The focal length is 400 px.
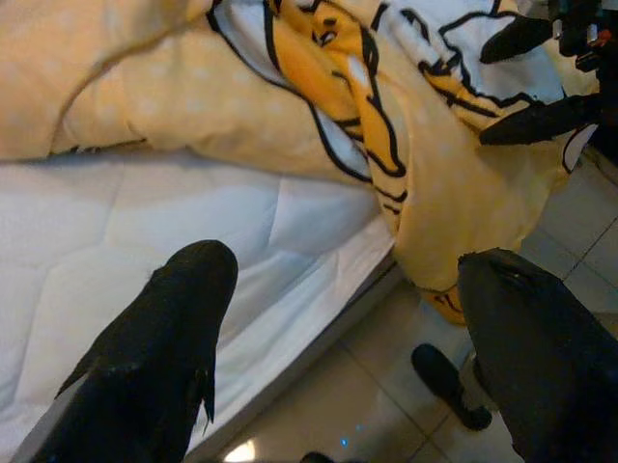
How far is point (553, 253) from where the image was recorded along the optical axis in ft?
3.05

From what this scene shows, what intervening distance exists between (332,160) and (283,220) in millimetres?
59

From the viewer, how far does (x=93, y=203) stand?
274mm

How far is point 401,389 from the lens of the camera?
814mm

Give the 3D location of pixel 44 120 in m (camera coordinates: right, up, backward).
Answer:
(-0.165, 0.073, -0.245)

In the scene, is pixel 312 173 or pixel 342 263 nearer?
pixel 312 173

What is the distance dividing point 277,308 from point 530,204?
30.1 cm

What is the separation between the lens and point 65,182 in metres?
0.28

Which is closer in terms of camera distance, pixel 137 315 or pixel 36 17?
pixel 137 315

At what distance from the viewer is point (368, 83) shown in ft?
0.94

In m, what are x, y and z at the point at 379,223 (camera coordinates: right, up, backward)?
(0.063, 0.011, -0.349)

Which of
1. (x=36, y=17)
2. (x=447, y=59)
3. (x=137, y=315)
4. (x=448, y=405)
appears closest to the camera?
(x=137, y=315)

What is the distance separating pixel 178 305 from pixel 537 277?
0.07 m

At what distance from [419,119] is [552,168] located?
0.757 feet

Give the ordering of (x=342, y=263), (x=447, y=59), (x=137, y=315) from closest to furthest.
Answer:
(x=137, y=315) → (x=447, y=59) → (x=342, y=263)

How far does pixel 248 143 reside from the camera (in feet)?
0.90

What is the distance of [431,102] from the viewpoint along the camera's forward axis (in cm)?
29.9

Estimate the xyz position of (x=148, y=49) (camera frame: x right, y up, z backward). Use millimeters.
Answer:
(-103, 120, -250)

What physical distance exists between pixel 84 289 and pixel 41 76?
136 millimetres

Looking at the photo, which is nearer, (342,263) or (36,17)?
(36,17)

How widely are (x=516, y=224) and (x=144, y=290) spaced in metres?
0.42

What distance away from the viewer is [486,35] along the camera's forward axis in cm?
31.6

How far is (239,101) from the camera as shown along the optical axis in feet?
0.87
